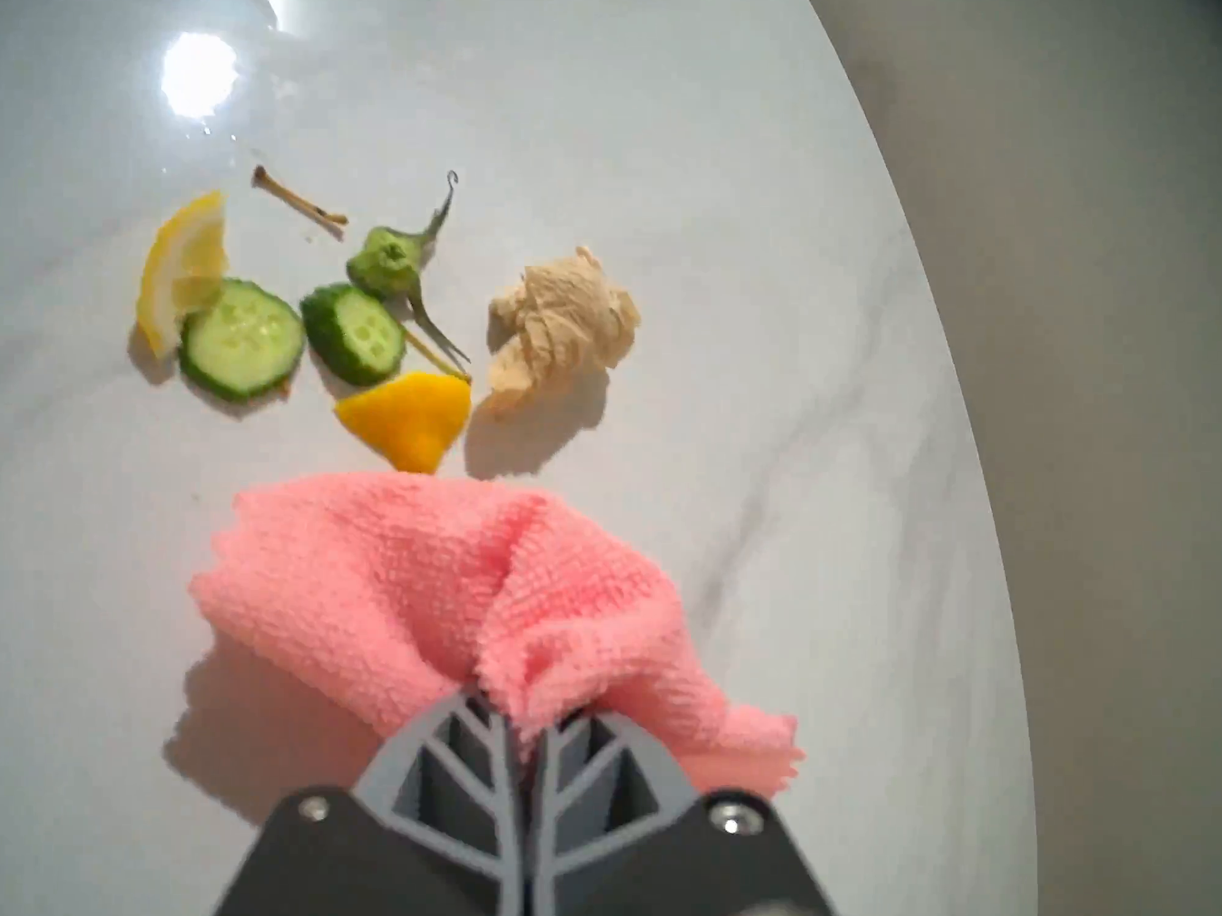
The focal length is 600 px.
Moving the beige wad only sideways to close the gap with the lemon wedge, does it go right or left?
left

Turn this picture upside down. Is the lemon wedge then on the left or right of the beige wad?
right

